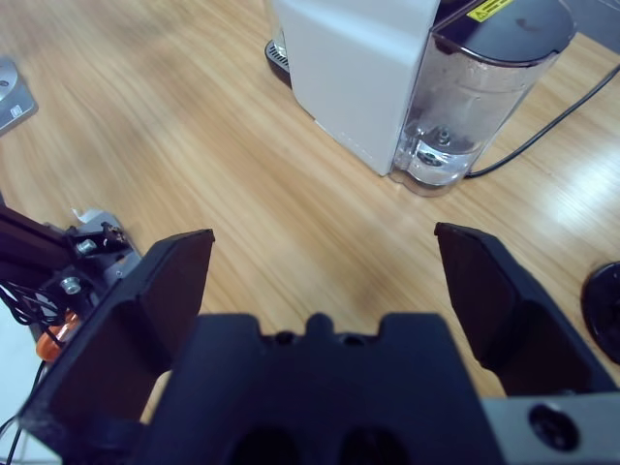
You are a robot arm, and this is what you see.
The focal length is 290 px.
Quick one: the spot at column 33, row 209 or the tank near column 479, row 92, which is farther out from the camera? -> The spot at column 33, row 209
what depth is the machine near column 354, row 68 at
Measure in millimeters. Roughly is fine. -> 260 mm
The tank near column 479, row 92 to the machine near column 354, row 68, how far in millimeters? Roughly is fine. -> 114 mm
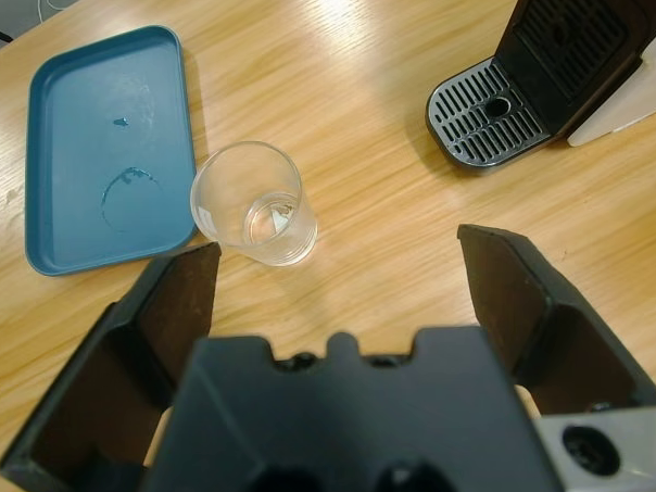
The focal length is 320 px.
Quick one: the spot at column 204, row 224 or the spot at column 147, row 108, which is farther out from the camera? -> The spot at column 147, row 108
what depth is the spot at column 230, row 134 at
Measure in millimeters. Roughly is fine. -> 314 mm
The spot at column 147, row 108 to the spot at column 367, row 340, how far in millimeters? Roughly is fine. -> 307 mm
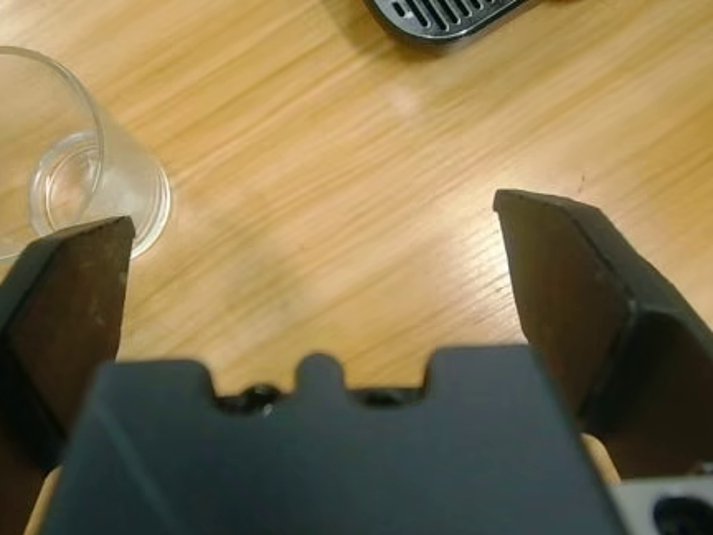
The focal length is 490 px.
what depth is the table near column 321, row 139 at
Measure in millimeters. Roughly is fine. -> 238 mm
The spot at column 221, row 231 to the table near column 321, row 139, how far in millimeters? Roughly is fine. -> 66 mm
